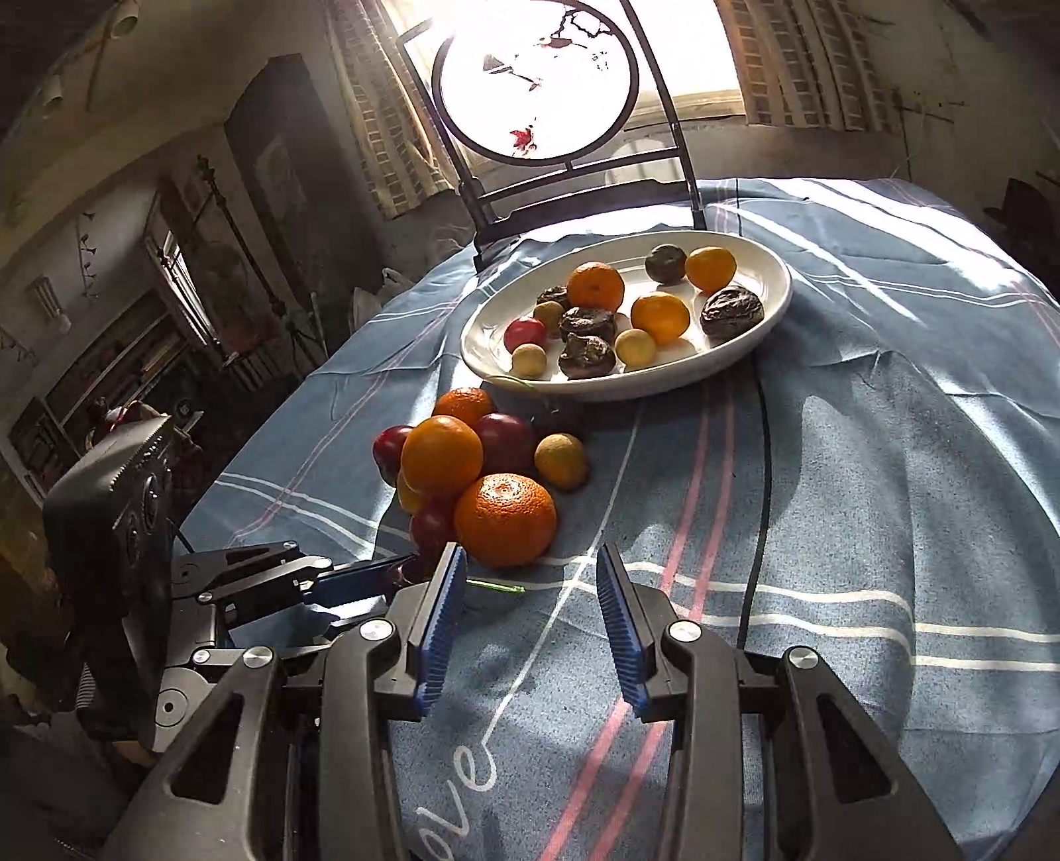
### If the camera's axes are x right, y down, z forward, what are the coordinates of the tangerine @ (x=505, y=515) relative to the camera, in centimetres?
-1.1, 2.6, 16.5

